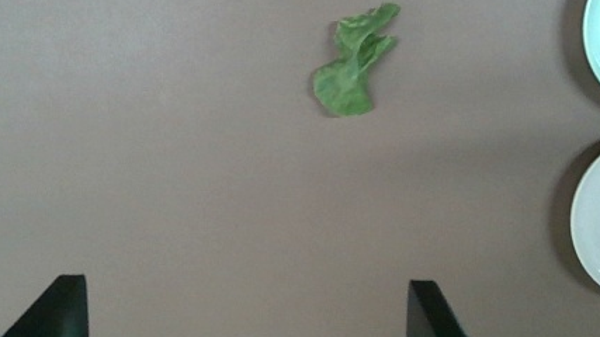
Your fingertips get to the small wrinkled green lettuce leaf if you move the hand 7.2cm to the right, 4.8cm up and 41.3cm forward.
